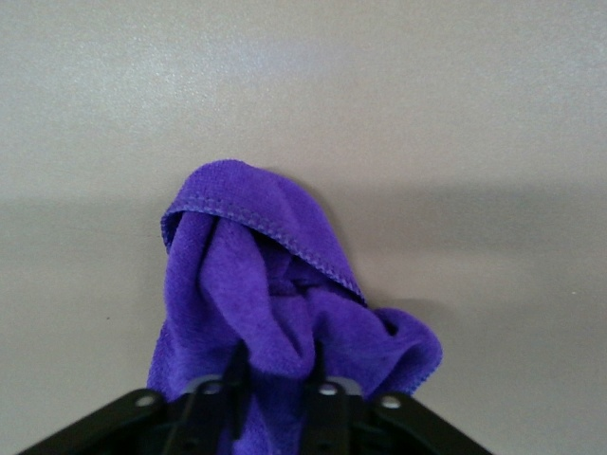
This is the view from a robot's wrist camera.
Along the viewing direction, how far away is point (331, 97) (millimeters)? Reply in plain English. The distance between the lens and point (331, 97) is 154 millimeters.
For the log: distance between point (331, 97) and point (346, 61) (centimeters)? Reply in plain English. The vector from point (331, 97) to point (346, 61) has a length of 1.5 centimeters.
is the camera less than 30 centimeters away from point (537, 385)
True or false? True
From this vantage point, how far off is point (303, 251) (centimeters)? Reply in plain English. The depth of point (303, 251) is 13.7 centimeters.
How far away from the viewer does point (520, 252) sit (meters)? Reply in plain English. The range from the camera to point (520, 252) is 0.164 meters.
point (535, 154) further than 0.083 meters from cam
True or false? True
